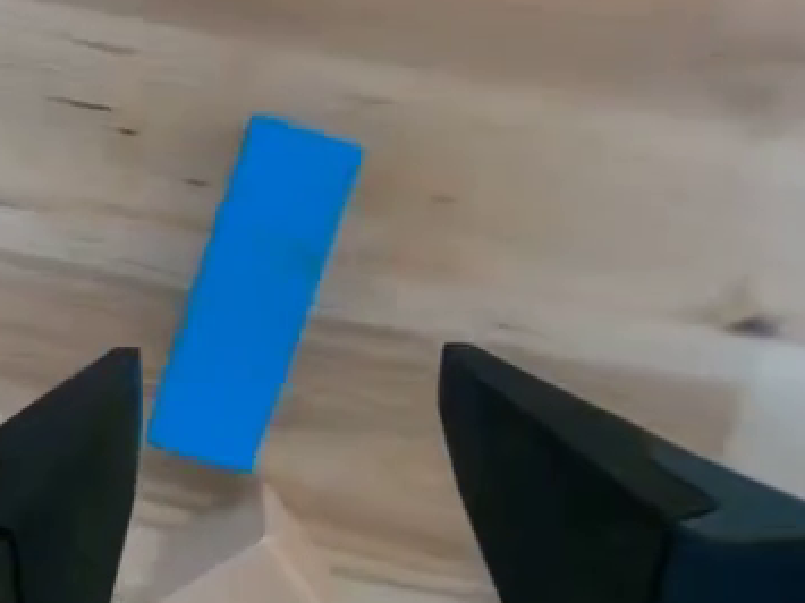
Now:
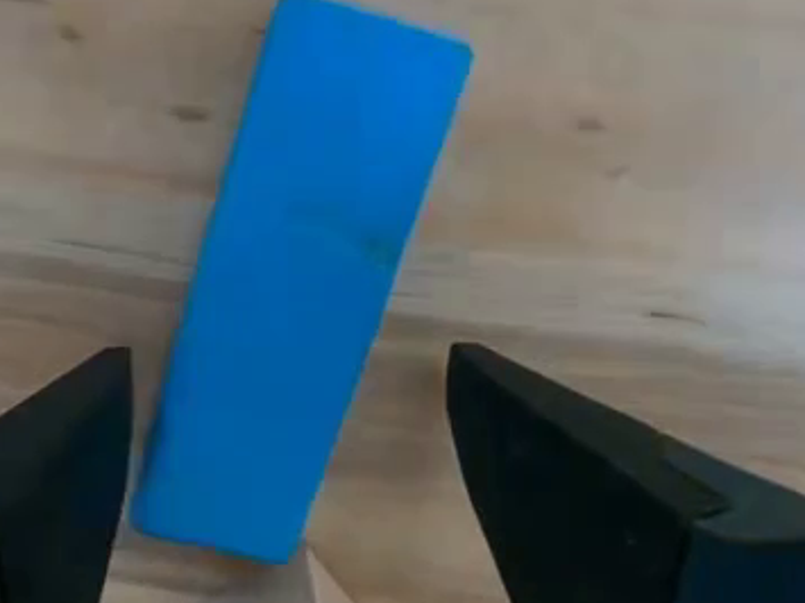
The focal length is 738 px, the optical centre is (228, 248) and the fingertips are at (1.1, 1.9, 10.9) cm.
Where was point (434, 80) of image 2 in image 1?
[340, 168]
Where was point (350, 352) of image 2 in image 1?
[287, 339]
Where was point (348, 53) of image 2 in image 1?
[288, 150]
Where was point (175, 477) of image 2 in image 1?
[174, 415]
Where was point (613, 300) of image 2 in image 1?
[468, 313]
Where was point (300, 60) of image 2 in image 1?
[260, 152]
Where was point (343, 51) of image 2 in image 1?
[285, 148]
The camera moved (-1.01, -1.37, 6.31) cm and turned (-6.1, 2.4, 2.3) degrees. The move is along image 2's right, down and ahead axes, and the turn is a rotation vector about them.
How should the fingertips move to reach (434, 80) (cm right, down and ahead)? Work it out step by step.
In image 1: (340, 168)
Lens distortion: small
Corrected for the turn = (340, 168) rotated by (6.1, -2.4, -2.3) degrees = (305, 84)
Parallax in x = 305 - 434 = -129 px
Pixels from centre = 305 - 228 = 77 px
Depth = (focal length * move right - pixels from centre * move ahead) / parallax = (738 * (-1.01) - 77 * 6.31) / (-129) = (-745.38 - 485.87) / (-129) = -1231.25 / (-129) = 9.5 cm
Right of the camera = (x - centre x) * depth / focal length = (434 - 228) * 9.5 / 738 = 2.7 cm
Down from the camera = (y - centre y) * depth / focal length = (80 - 248) * 9.5 / 738 = -2.2 cm
From the fingertips = (right, down, depth) - fingertips = (2.7, -2.2, 9.5) - (1.1, 1.9, 10.9) = (1.6, -4.1, -1.4) cm
Would closing now pinch that exact spot? no
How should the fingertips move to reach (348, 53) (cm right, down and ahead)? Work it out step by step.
In image 1: (288, 150)
Lens distortion: small
Corrected for the turn = (288, 150) rotated by (6.1, -2.4, -2.3) degrees = (252, 67)
Parallax in x = 252 - 348 = -96 px
Pixels from centre = 252 - 228 = 24 px
Depth = (focal length * move right - pixels from centre * move ahead) / parallax = (738 * (-1.01) - 24 * 6.31) / (-96) = (-745.38 - 151.44) / (-96) = -896.82 / (-96) = 9.3 cm
Right of the camera = (x - centre x) * depth / focal length = (348 - 228) * 9.3 / 738 = 1.5 cm
Down from the camera = (y - centre y) * depth / focal length = (53 - 248) * 9.3 / 738 = -2.5 cm
From the fingertips = (right, down, depth) - fingertips = (1.5, -2.5, 9.3) - (1.1, 1.9, 10.9) = (0.4, -4.4, -1.6) cm
Would closing now pinch that exact spot? no
